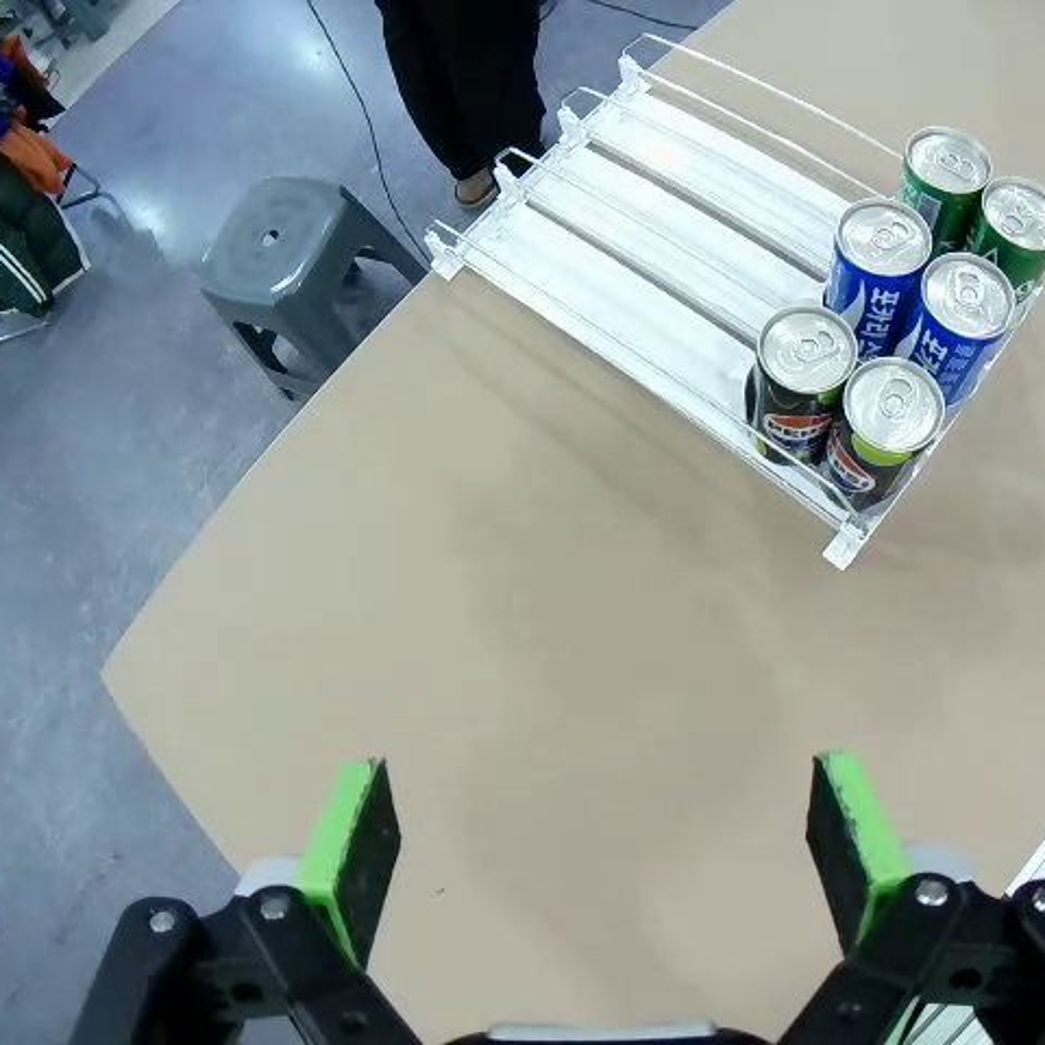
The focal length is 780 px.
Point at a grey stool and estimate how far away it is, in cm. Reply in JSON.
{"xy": [279, 260], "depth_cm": 119.6}
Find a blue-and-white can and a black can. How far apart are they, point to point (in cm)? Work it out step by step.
Blue-and-white can: pixel (884, 244), depth ≈ 37.7 cm
Black can: pixel (806, 353), depth ≈ 38.7 cm
Difference across the image ≈ 7.4 cm
Depth difference = 38.7 - 37.7 = 1.0 cm
Straight-line distance = sqrt(difference across the image^2 + depth difference^2) = sqrt(7.4^2 + 1.0^2) = 7.5 cm
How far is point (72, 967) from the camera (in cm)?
133.2
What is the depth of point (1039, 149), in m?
0.53
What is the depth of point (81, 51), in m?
2.35
